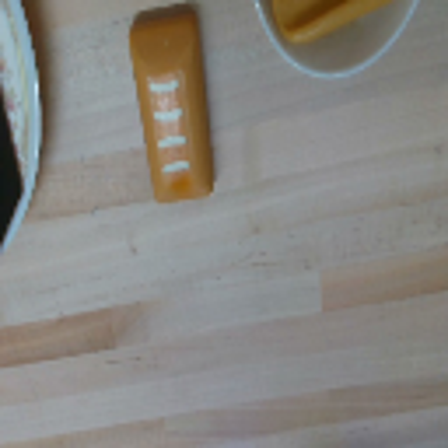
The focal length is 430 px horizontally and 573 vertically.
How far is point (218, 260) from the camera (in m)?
0.35
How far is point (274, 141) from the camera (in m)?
0.32
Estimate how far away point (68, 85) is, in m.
0.30
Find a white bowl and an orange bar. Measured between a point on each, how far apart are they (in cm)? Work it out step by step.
White bowl: pixel (337, 57), depth: about 27.3 cm
Orange bar: pixel (173, 103), depth: about 28.4 cm
Gap across the image: about 10.6 cm
Depth gap = 28.4 - 27.3 = 1.1 cm
Straight-line distance = sqrt(gap across the image^2 + depth gap^2) = sqrt(10.6^2 + 1.1^2) = 10.7 cm
